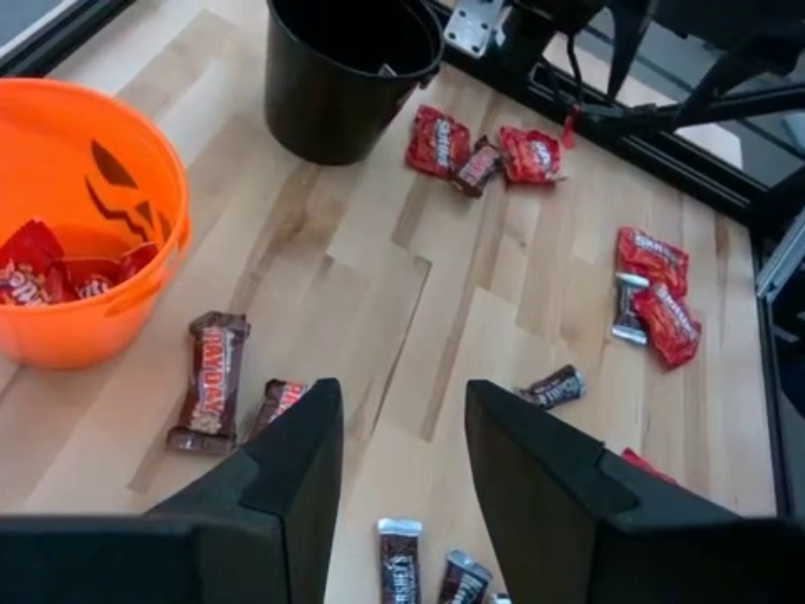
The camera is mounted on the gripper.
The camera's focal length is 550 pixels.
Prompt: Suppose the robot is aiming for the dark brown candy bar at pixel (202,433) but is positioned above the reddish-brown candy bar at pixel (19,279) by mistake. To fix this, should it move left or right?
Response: Right.

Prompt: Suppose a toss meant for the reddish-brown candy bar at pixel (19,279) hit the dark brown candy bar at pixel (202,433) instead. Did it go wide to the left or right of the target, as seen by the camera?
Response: Right.

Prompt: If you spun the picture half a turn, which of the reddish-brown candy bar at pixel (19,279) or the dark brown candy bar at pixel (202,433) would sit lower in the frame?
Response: The reddish-brown candy bar.

